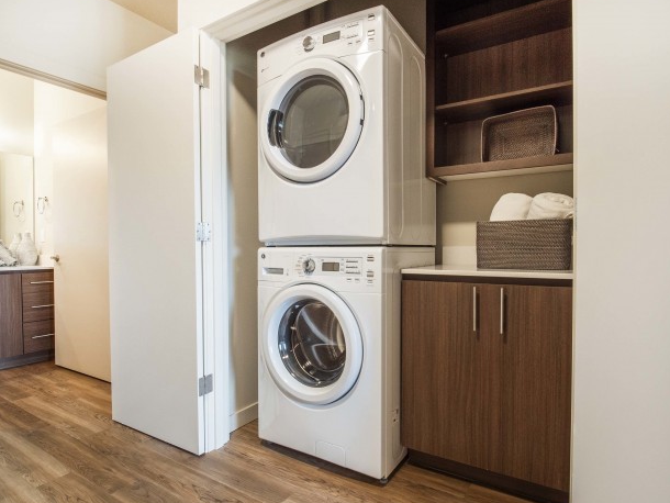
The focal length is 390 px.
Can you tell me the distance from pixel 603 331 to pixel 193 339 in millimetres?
1516

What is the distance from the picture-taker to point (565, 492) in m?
1.36

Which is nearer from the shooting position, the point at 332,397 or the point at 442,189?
the point at 332,397

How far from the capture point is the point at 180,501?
1.42m

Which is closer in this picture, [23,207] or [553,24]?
[553,24]

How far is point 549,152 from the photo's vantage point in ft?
5.55

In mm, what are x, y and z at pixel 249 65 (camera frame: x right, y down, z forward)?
(-458, -1003, 2082)

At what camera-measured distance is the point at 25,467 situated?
164cm

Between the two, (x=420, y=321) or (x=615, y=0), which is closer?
(x=615, y=0)

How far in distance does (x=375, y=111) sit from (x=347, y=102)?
0.14m

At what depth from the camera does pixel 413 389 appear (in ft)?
5.13

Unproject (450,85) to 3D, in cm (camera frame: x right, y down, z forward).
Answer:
(60, -86, 199)

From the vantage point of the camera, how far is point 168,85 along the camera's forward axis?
178 centimetres

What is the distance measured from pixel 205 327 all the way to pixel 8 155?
3.14 m

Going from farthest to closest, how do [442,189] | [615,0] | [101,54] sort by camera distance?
[101,54] > [442,189] > [615,0]

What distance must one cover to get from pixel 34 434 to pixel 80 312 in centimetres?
111

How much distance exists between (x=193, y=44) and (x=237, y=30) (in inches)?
8.0

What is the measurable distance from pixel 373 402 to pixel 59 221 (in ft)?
9.26

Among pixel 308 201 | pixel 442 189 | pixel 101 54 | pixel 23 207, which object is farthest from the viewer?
pixel 23 207

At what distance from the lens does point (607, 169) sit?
3.16ft

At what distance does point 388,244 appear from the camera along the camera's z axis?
1.51 metres

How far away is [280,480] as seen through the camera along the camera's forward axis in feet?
5.10

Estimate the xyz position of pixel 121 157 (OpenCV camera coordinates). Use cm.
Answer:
(-110, -48, 199)
